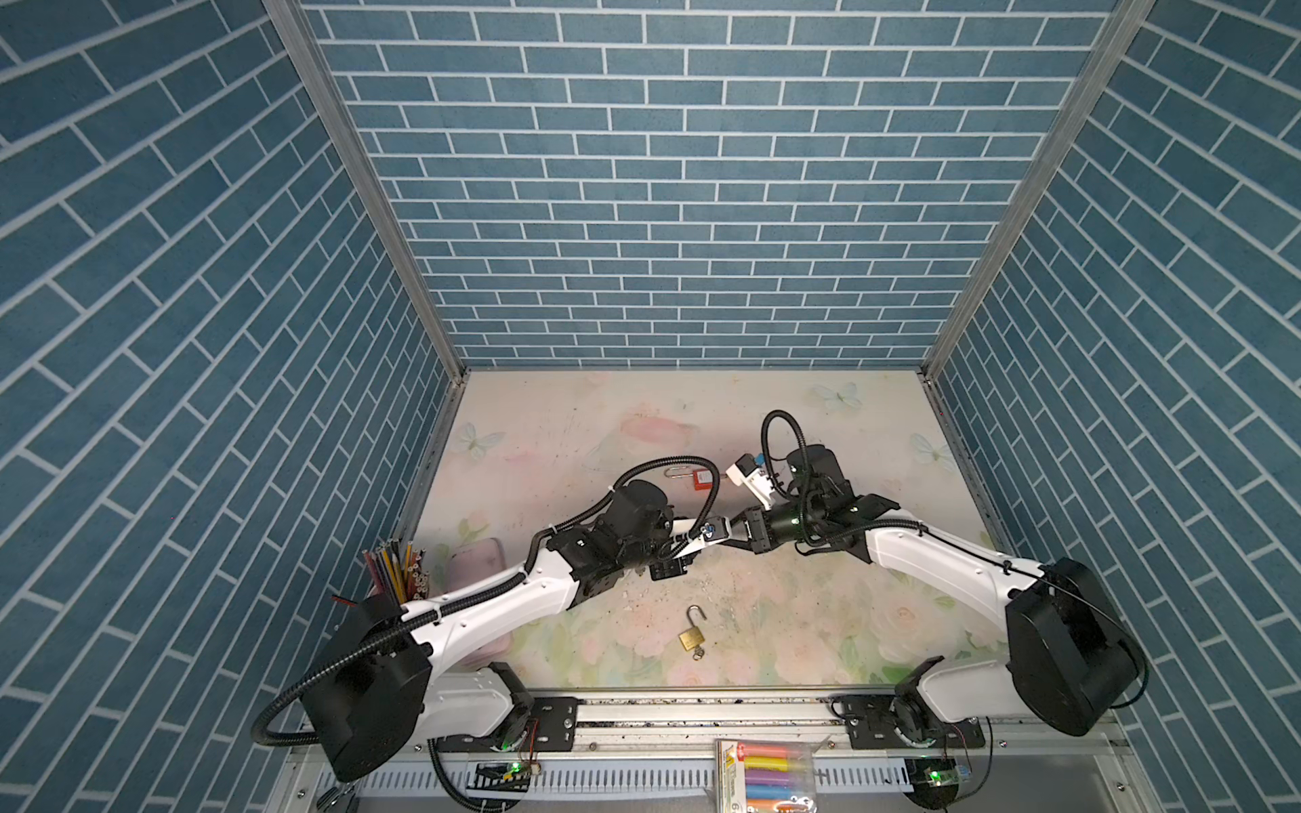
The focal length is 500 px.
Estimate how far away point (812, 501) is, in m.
0.674
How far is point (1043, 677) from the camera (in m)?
0.438
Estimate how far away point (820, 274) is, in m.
1.066
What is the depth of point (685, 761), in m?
0.724
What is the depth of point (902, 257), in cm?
103.5
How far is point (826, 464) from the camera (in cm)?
67.8
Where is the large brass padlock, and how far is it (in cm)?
(692, 639), 83.9 cm
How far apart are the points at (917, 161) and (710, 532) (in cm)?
75.4
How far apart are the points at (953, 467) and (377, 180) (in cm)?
126.6
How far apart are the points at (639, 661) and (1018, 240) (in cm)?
105.1
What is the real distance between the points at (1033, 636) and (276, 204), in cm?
103.4
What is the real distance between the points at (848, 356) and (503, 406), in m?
0.851
